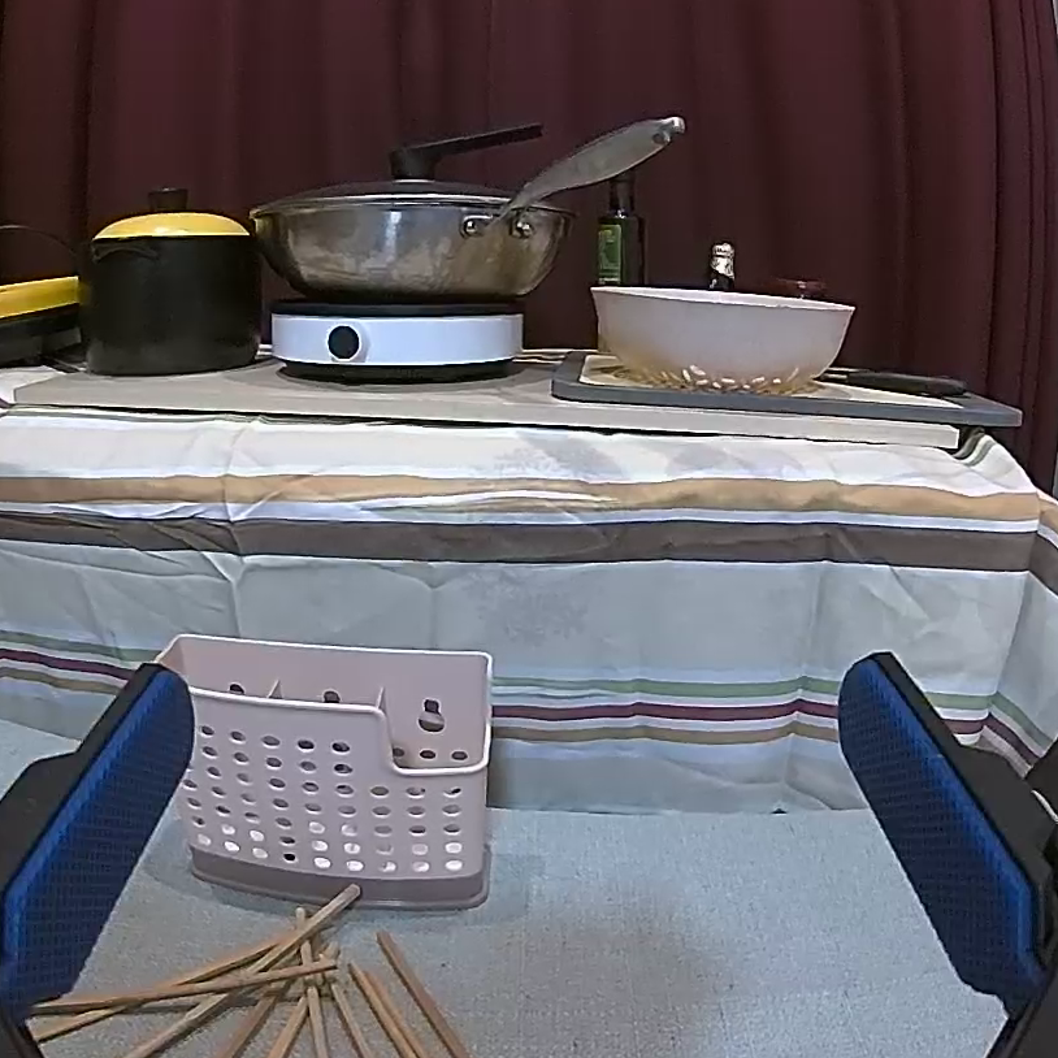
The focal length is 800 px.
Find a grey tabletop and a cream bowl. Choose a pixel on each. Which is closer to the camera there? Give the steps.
Grey tabletop: at (702, 975), depth ≈ 35.4 cm
Cream bowl: at (720, 341), depth ≈ 60.2 cm
Comparison: 35.4 < 60.2
Closer: grey tabletop
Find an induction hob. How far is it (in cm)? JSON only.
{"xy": [397, 341], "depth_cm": 67.9}
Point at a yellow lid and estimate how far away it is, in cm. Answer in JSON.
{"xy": [170, 225], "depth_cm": 74.6}
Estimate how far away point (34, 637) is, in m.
0.650
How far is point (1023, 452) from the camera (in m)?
0.881
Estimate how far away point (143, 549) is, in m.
0.608
